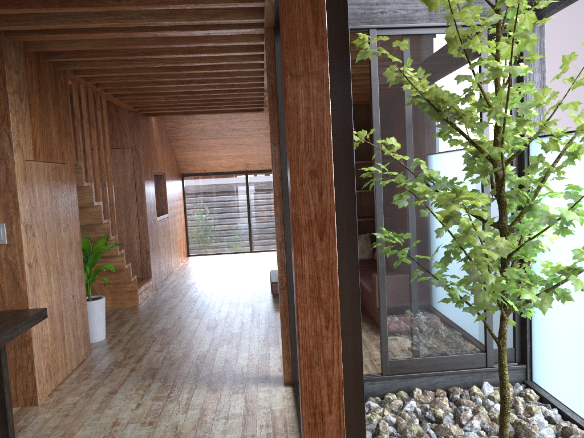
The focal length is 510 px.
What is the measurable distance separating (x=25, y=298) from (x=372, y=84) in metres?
2.57

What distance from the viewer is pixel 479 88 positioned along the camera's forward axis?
2.19 metres

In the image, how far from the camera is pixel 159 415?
299 centimetres

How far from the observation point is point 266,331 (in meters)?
4.56

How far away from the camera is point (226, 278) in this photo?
7.16 m

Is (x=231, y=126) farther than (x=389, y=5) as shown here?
Yes

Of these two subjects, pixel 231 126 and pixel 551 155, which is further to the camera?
pixel 231 126

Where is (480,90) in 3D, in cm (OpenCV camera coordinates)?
(78, -57, 220)

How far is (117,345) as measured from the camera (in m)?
4.35

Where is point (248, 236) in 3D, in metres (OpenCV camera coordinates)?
(-0.99, 0.29, 9.61)

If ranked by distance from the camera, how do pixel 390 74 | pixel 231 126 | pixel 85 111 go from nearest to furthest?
pixel 390 74
pixel 85 111
pixel 231 126

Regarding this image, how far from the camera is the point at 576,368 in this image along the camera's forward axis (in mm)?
2929

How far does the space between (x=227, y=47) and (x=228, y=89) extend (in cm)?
145

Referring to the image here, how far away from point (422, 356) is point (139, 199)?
14.2 ft

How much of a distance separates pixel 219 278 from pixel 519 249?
530cm

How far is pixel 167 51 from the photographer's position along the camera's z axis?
12.0 ft

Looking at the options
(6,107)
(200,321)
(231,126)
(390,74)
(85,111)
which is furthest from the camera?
(231,126)

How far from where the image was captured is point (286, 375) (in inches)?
132

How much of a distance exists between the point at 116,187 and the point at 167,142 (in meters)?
1.98

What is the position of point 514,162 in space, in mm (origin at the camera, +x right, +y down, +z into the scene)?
(1432, -400, 3387)

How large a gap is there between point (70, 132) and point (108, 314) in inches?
88.6

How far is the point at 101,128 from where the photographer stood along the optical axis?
4.92 meters

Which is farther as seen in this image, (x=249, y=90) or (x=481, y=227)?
(x=249, y=90)
